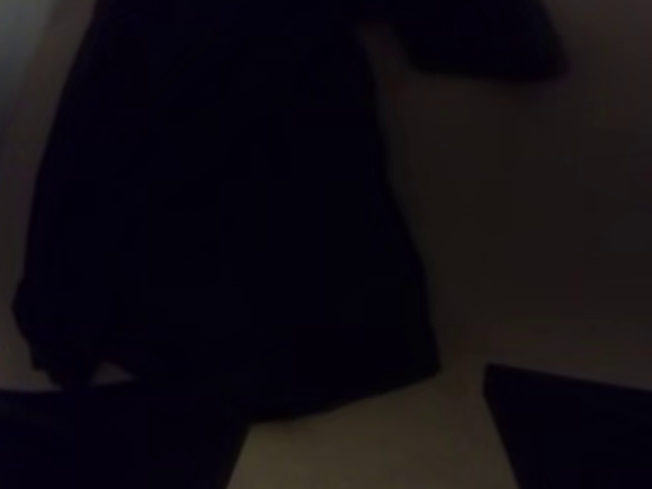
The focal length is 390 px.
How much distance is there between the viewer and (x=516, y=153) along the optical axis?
154 millimetres

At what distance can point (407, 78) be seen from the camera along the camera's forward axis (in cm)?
17.6

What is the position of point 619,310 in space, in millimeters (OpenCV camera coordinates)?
(125, 26, 130)

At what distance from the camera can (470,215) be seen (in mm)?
159

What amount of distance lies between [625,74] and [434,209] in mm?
125

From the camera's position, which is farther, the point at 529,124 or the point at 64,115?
the point at 64,115

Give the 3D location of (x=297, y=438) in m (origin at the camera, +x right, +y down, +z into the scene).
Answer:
(-0.016, 0.095, 0.175)

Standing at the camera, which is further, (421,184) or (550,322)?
(421,184)

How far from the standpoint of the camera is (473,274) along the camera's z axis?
155 millimetres

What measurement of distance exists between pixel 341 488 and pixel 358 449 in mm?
25

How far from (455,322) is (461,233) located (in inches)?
1.51

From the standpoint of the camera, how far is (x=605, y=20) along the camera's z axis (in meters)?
0.141

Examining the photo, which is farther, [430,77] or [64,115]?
[64,115]

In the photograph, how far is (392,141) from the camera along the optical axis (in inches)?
6.86

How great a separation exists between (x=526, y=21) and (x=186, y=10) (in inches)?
8.31

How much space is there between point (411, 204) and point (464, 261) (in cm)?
3.4

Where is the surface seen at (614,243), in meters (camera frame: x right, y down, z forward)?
(0.123, -0.003, 0.134)

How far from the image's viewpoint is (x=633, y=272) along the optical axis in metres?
0.130

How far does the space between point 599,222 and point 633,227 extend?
0.018 m

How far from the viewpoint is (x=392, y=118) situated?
0.576ft

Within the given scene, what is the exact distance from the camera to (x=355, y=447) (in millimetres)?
165
